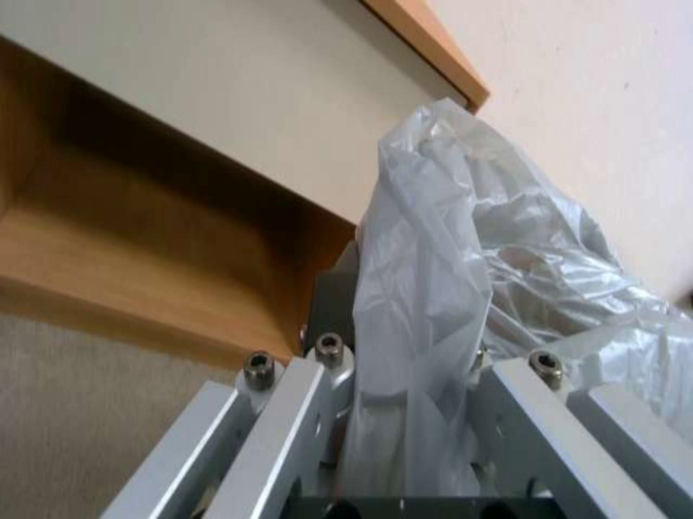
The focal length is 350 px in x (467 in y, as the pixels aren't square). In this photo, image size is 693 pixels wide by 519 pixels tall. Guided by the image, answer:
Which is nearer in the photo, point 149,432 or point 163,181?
point 149,432

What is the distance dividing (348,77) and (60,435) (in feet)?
1.35

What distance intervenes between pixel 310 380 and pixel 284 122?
0.26 metres

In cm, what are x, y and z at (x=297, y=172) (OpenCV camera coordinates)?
(-4.8, -6.4, 34.5)

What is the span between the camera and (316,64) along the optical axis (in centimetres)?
28.8

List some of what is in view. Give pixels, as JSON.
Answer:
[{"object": "garbage bag", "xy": [447, 287]}]

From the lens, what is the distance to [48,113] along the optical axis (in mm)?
423

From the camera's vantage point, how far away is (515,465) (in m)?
0.08

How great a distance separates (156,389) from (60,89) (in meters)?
0.31

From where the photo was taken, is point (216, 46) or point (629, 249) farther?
point (629, 249)

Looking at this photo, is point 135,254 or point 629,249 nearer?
point 135,254

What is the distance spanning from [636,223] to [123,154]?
1295mm

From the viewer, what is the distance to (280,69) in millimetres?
288

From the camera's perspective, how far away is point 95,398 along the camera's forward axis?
1.345 feet

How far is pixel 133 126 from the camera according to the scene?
57.3 centimetres

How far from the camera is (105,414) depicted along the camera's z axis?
40.8 centimetres

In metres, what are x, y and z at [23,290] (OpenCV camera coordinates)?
(-0.350, 0.025, 0.376)

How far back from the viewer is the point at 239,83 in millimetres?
291
